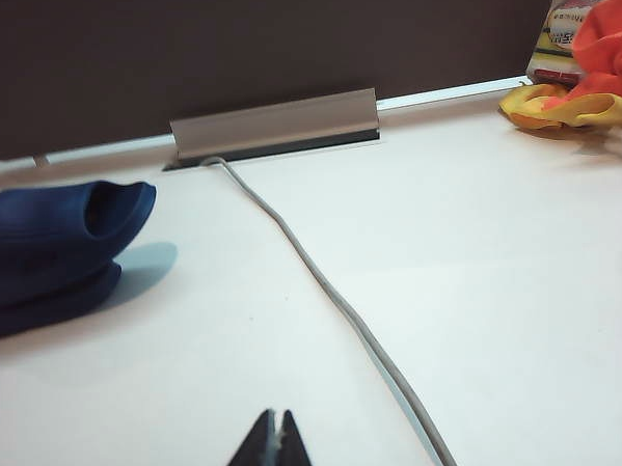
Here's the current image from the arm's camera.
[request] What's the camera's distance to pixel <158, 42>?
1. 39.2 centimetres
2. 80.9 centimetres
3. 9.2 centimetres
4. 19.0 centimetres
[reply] 2
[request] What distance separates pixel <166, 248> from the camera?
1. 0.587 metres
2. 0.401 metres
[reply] 1
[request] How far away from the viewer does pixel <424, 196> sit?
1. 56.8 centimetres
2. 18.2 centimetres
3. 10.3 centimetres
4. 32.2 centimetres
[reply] 1
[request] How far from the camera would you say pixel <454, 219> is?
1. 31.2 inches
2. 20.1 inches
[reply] 2
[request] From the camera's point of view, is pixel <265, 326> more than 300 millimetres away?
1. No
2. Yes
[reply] 2
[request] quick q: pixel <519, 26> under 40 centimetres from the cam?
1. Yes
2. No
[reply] 2
